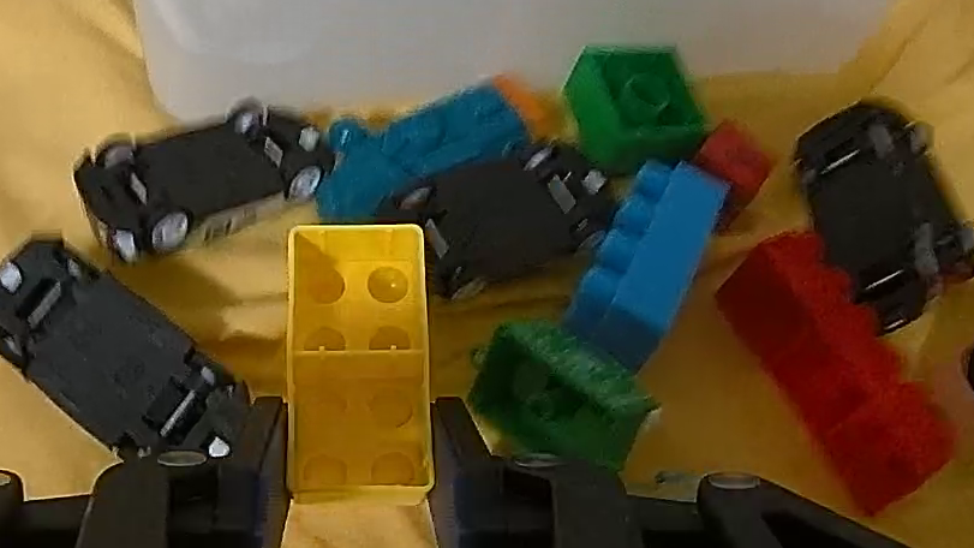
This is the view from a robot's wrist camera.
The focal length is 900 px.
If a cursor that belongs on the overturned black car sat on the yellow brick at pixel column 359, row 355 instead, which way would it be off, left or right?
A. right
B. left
A
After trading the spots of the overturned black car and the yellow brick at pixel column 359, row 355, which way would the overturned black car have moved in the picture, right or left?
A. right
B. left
A
